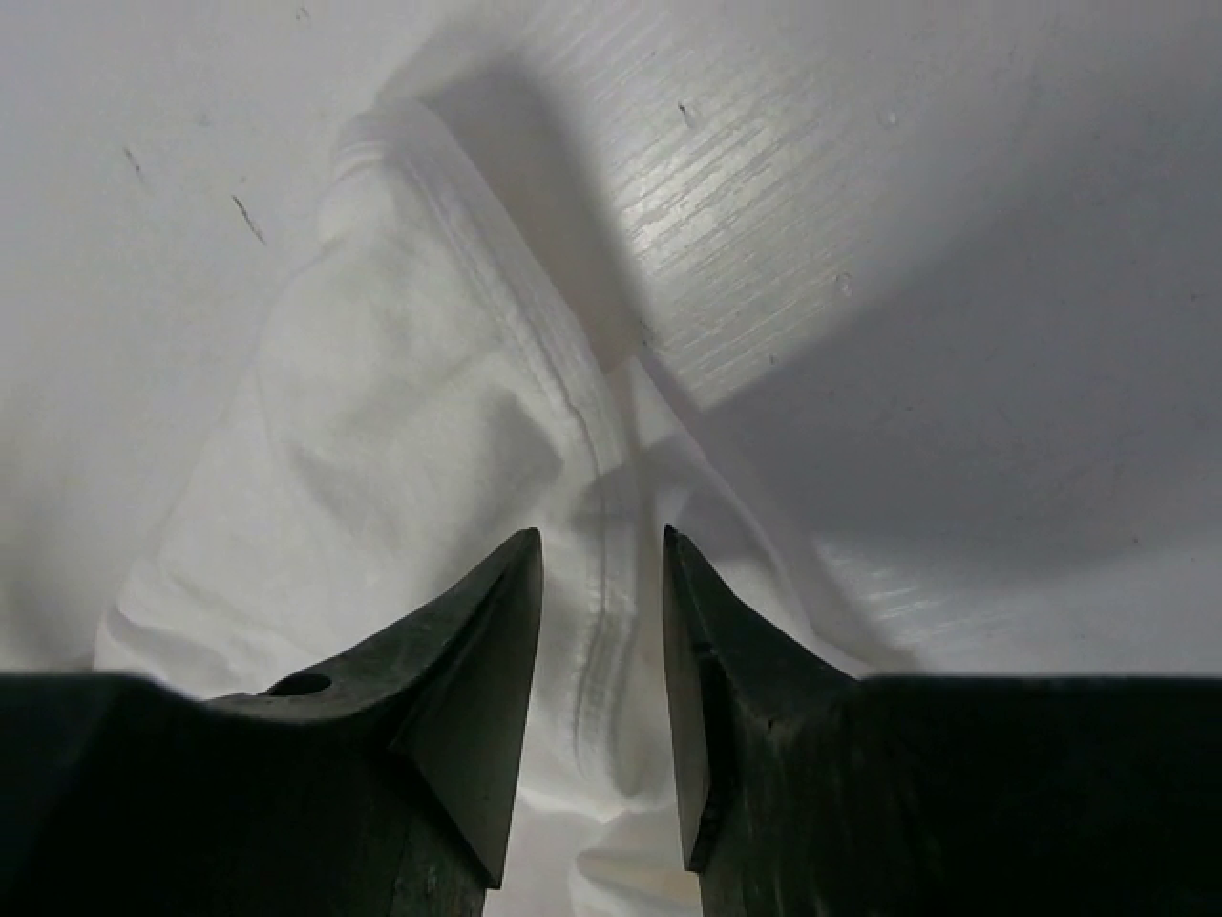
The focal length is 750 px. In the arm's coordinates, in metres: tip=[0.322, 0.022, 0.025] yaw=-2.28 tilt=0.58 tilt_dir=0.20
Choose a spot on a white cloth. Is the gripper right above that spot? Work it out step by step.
White cloth: at (426, 409)
Spot straight below the gripper: (615, 530)
Offset right in the image ≈ -0.039 m
Offset up in the image ≈ 0.022 m
Image right, in the arm's axes = (cos(yaw), sin(yaw)) = (cos(-2.28), sin(-2.28)) = (-0.651, -0.759)
Image up, in the arm's axes = (-sin(yaw), cos(yaw)) = (0.759, -0.651)
Move = offset right × image right + offset up × image up = -0.039 × (-0.651, -0.759) + 0.022 × (0.759, -0.651) = (0.042, 0.015) m
New position = tip + move = (0.322, 0.022) + (0.042, 0.015) = (0.364, 0.037) m
Distance to move = √(0.042² + 0.015²) = 0.045 m
Lined up (within 0.02 m)? 0.045 ≥ 0.02, so no
